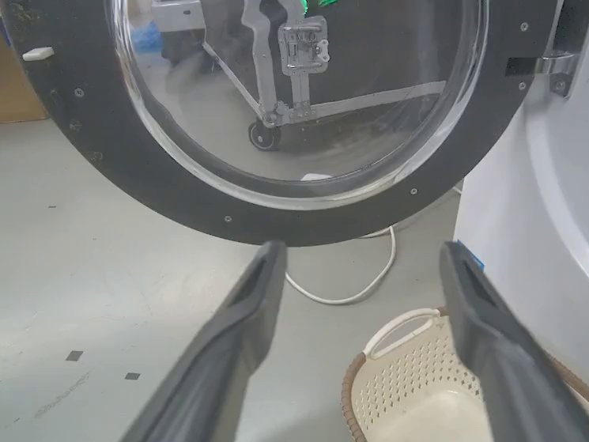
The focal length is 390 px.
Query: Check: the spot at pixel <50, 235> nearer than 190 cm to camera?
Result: Yes.
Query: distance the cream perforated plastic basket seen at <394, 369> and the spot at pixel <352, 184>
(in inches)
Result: 10.8 in.
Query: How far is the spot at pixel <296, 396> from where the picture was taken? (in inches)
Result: 22.5 in.
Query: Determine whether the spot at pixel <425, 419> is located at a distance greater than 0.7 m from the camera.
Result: No.
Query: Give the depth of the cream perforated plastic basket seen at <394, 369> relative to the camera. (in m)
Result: 0.482 m.
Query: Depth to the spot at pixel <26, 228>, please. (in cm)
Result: 102.6 cm.
